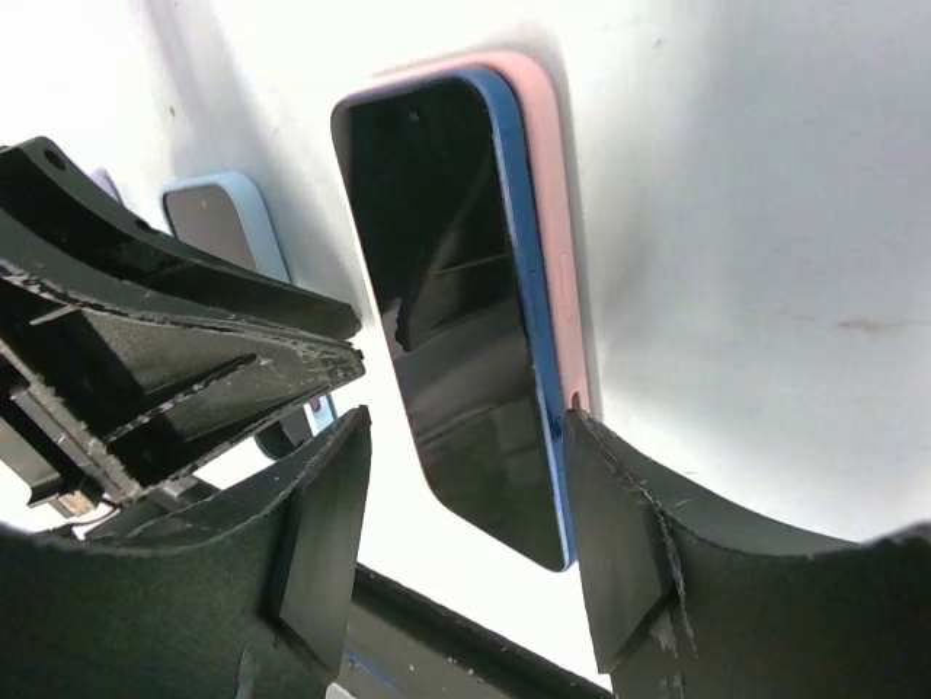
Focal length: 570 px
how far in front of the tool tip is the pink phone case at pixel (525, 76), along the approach about 5.3cm
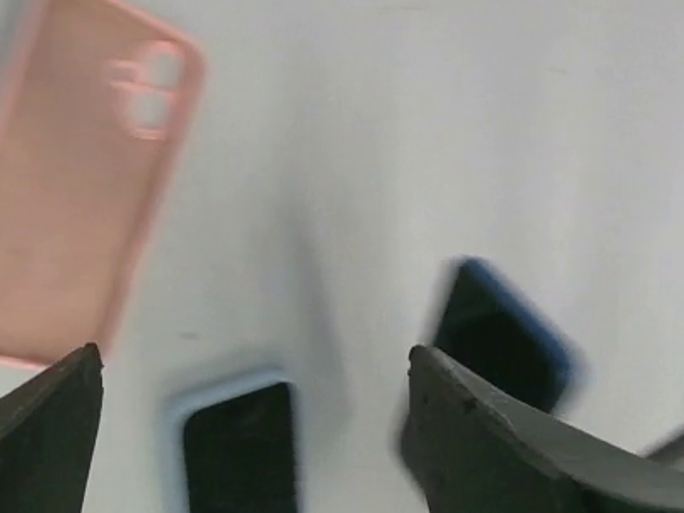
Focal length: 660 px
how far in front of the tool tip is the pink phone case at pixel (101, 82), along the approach about 15.0cm
